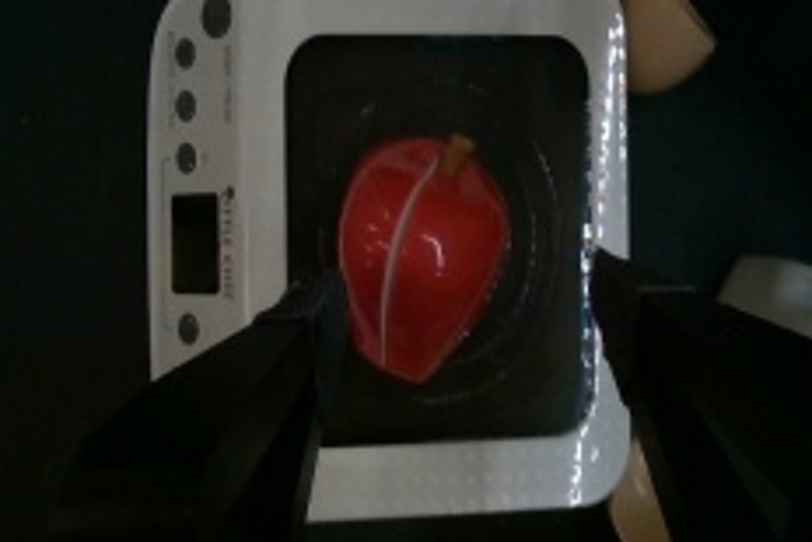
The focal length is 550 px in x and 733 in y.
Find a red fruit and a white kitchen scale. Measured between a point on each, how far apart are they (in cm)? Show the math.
Red fruit: at (421, 250), depth ≈ 16.7 cm
White kitchen scale: at (239, 197), depth ≈ 19.2 cm
Offset in the image plane ≈ 6.6 cm
Depth offset = 19.2 - 16.7 = 2.5 cm
Total distance = √(offset in the image plane² + depth offset²) = √(6.6² + 2.5²) = 7.1 cm
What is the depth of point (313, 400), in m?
0.12
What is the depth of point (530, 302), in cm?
20.4
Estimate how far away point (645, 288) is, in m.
0.12
